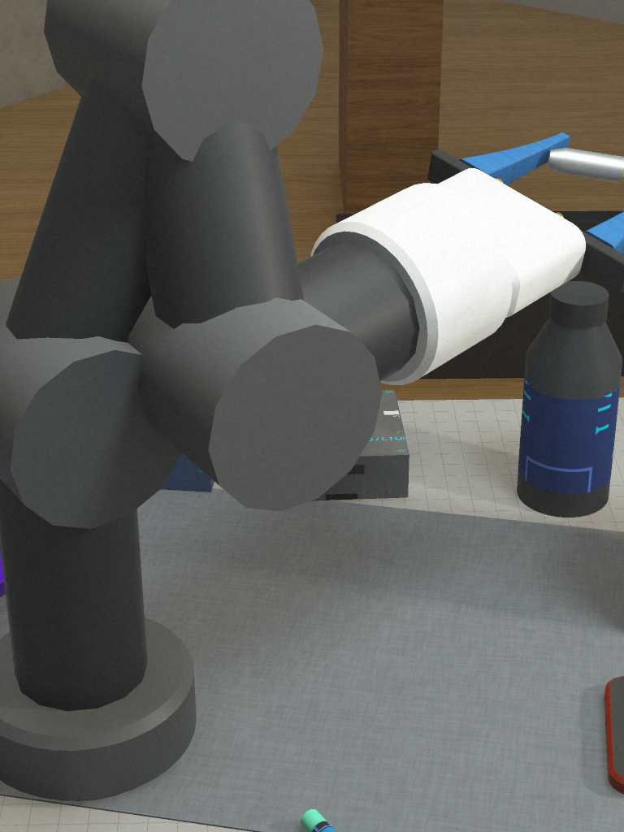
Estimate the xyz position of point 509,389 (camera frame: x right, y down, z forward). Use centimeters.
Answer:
(30.1, -4.0, 245.3)

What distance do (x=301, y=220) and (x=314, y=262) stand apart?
95.80 inches

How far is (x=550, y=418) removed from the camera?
84.4 centimetres

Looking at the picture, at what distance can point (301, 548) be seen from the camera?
2.769 ft

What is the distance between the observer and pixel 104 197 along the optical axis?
0.587 m

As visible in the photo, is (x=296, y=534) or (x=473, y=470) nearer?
(x=296, y=534)

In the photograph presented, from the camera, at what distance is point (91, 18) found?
579mm

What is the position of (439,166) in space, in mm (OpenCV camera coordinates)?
(58, -114, 735)

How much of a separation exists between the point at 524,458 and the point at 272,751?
0.806 ft

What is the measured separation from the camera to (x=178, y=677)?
0.695 m

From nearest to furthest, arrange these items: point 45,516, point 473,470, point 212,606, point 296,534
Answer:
1. point 45,516
2. point 212,606
3. point 296,534
4. point 473,470

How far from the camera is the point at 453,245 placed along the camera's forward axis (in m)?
0.639

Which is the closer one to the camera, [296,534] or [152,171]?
[152,171]

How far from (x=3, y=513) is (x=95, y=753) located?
0.108m

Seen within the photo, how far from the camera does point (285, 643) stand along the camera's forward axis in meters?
0.773

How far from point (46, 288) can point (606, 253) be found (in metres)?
0.241

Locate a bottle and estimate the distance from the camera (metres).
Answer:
(569,405), 0.837 metres

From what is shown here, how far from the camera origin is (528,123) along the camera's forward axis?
3.522m
